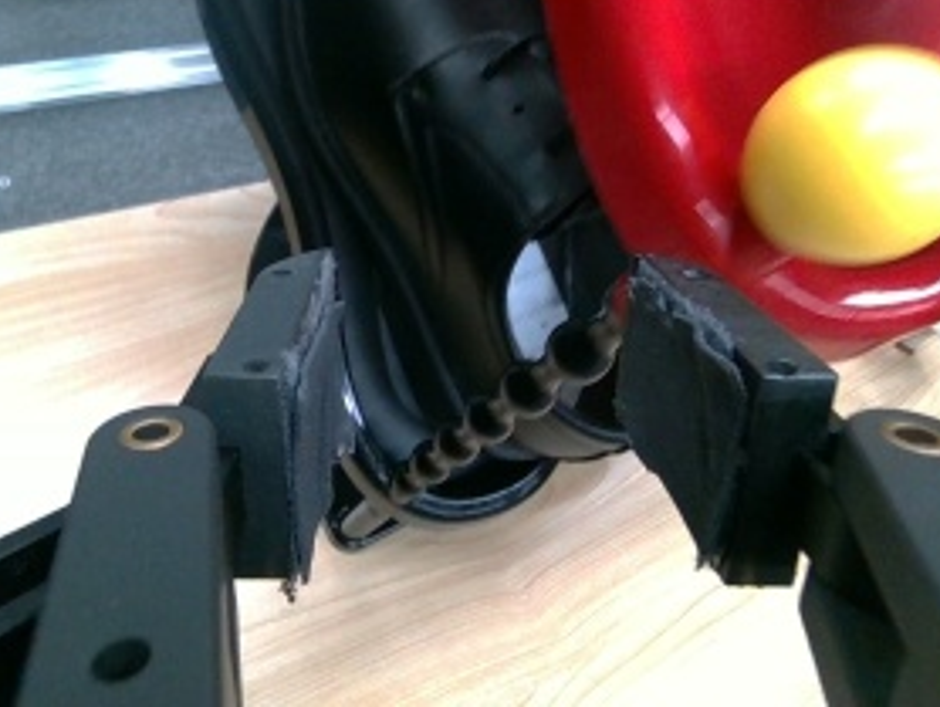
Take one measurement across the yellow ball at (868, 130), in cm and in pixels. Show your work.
True span ≈ 3.2 cm
Opposite edges: (868, 45), (868, 262)
Span in pixels = 262 - 45 = 217 px
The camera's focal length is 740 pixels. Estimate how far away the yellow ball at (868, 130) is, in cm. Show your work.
Distance from the camera = focal length · true span / span in pixels = 740 · 3.2 / 217 = 10.9 cm
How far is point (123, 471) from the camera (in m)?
0.066
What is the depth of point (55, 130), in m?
1.194
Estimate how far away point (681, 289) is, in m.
0.095
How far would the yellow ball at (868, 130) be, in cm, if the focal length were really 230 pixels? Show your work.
Distance from the camera = focal length · true span / span in pixels = 230 · 3.2 / 217 = 3.4 cm
